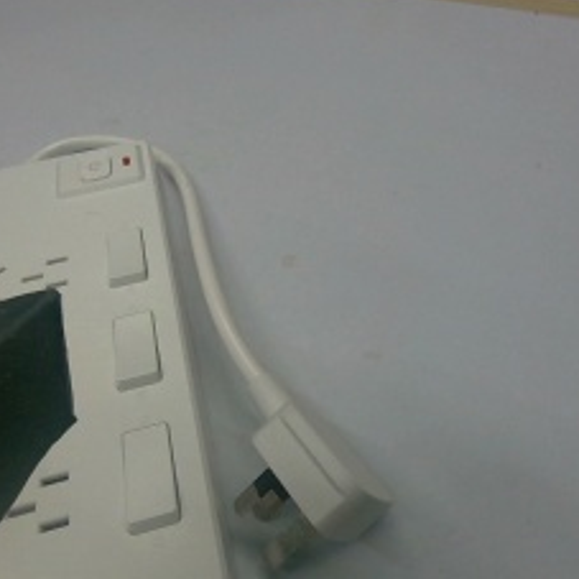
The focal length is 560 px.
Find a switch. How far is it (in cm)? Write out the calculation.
Location: (151, 508)
Endpoints: (141, 429), (155, 530)
Size in the image = sqrt((155 - 141)**2 + (530 - 429)**2) = 102 px
True size ~ 2.9 cm
Depth = focal length * true size / size in the image = 560 * 2.9 / 102 = 15.9 cm
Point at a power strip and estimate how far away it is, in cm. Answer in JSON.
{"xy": [62, 223], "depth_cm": 22.8}
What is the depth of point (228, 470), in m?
0.18
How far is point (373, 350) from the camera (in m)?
0.21
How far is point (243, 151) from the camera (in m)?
0.29
